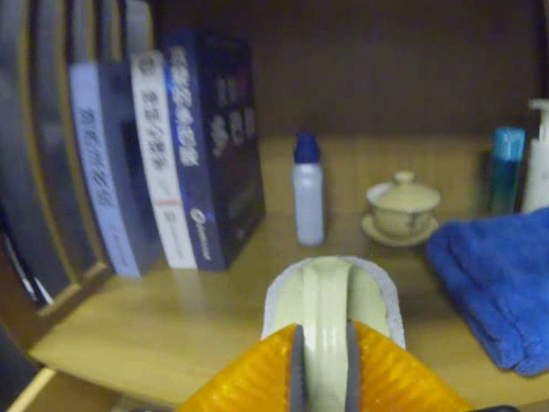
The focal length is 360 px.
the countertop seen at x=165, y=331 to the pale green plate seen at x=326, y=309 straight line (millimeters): 187
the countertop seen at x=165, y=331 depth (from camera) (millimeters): 274
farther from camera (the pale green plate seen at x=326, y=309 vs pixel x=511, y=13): pixel x=511, y=13
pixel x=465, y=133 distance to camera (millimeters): 408
